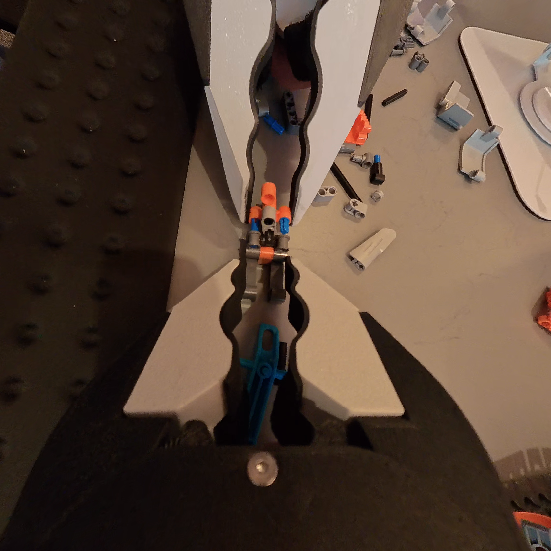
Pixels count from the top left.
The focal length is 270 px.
### the depth at the spot at (296,221)? Reply in plain English.
Measured from the camera, the spot at (296,221) is 15.6 centimeters away.

### How far would I have to move to get from the spot at (30,161) to the spot at (511,311) in a straight line? Reply in plain English.
The straight-line distance between the spot at (30,161) and the spot at (511,311) is 32.0 centimeters.

### Compute the depth of the spot at (451,416) in camera coordinates. Reply in plain English.
The spot at (451,416) sits 6.3 centimeters from the camera.

### Looking at this photo, what's the depth of the spot at (357,198)? Reply in plain English.
Measured from the camera, the spot at (357,198) is 19.5 centimeters away.

### Say the depth of the spot at (30,161). Reply in plain English.
The distance between the lens and the spot at (30,161) is 12.5 centimeters.

### So how far away from us is the spot at (511,311) in this picture? Reply in plain English.
The distance between the lens and the spot at (511,311) is 20.9 centimeters.

### What depth would a depth sensor at the camera report for the spot at (123,424)? Reply in plain English.
The picture puts the spot at (123,424) at a depth of 5.7 centimeters.

